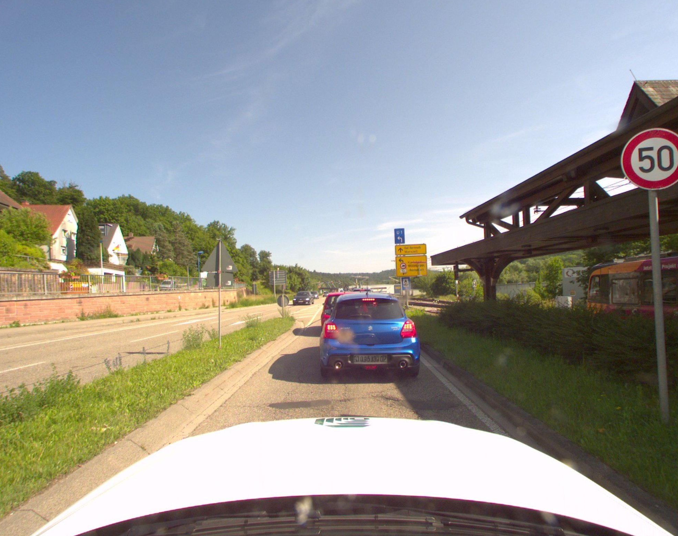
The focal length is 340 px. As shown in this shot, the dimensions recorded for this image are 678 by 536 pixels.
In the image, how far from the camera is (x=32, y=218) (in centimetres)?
2732

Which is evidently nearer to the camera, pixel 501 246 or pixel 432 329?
pixel 501 246

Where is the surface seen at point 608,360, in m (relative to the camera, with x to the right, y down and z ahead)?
(3.97, 1.36, 4.88)

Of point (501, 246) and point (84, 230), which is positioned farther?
point (84, 230)

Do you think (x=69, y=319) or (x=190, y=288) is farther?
(x=190, y=288)

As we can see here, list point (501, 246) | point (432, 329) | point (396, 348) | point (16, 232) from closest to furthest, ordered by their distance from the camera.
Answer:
point (396, 348), point (501, 246), point (432, 329), point (16, 232)

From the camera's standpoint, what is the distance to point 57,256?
50342 mm

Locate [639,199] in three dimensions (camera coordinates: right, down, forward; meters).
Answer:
(4.72, -1.04, 5.39)

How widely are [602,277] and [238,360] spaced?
20.1m

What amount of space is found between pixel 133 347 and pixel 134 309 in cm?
1353

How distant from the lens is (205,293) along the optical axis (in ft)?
97.8

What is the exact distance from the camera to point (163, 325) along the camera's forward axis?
634 inches

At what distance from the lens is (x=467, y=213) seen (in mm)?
13025

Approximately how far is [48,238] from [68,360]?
2879 centimetres

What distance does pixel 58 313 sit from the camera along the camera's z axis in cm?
1615

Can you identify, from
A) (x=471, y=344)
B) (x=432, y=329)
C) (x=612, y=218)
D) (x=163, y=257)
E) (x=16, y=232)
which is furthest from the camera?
(x=163, y=257)

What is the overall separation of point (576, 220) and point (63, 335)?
16.0 metres

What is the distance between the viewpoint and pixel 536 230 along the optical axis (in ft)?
25.9

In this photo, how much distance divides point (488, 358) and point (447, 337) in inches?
92.9

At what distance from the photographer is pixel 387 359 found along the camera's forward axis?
543 centimetres

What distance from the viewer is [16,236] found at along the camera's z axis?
86.1ft

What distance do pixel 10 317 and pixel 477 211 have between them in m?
19.7

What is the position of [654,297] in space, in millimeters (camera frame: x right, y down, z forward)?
(16121, 1549, 17172)
